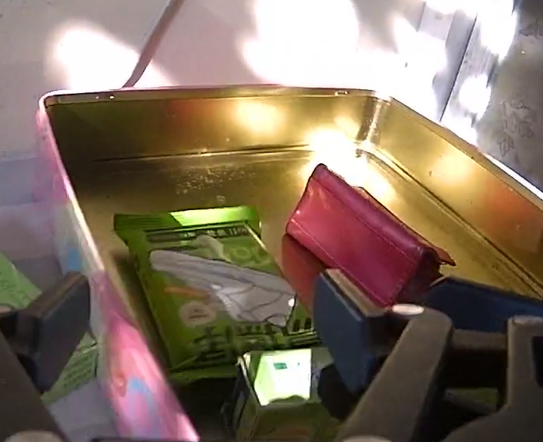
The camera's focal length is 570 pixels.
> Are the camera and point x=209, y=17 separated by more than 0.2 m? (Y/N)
Y
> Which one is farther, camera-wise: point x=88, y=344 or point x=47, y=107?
point x=47, y=107
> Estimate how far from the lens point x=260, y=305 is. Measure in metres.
0.292 m
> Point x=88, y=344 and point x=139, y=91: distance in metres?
0.206 m
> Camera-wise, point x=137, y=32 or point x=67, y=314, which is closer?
point x=67, y=314
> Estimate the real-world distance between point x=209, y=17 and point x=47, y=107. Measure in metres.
0.176 m
